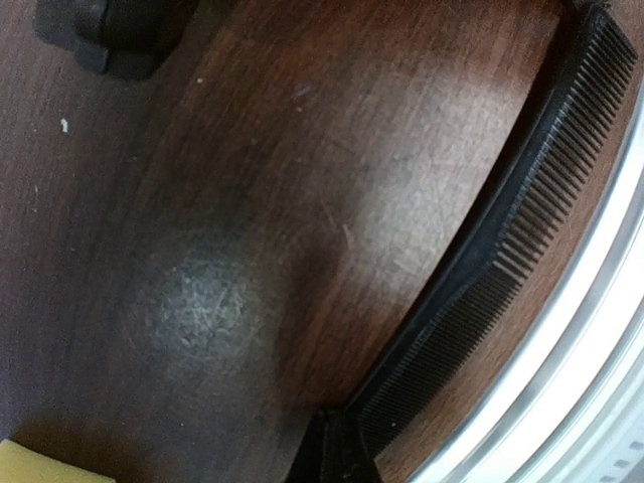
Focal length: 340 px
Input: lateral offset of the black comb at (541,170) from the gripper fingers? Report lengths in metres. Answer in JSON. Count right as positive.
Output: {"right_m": 0.055}
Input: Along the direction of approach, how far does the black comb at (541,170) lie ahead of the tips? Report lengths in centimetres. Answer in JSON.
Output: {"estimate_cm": 1.6}
